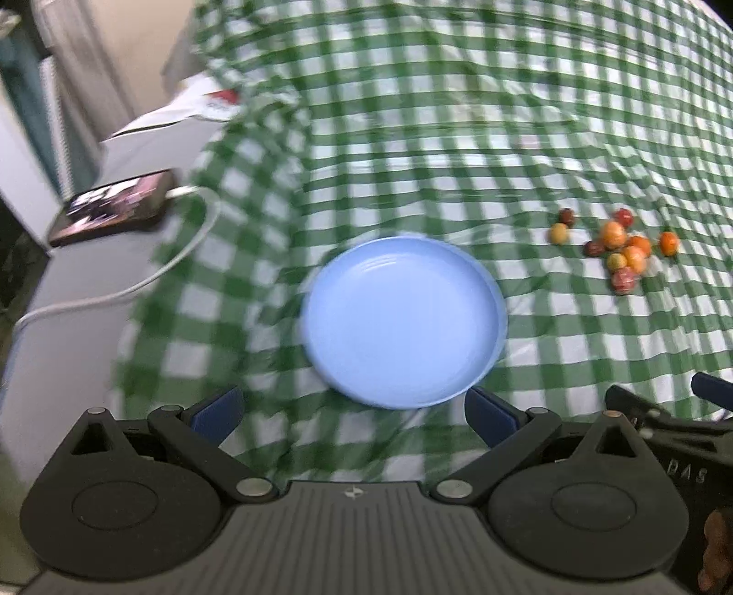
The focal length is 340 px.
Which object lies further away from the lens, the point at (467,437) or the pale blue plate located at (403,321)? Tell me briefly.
My answer is the pale blue plate located at (403,321).
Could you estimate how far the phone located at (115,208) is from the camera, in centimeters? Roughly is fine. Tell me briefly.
Close to 26 centimetres.
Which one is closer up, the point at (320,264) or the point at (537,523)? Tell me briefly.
It's the point at (537,523).
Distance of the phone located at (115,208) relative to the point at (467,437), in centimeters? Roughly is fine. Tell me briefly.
Somewhere around 39 centimetres.
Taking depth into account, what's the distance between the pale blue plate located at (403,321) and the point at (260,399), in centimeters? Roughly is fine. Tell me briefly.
roughly 16 centimetres
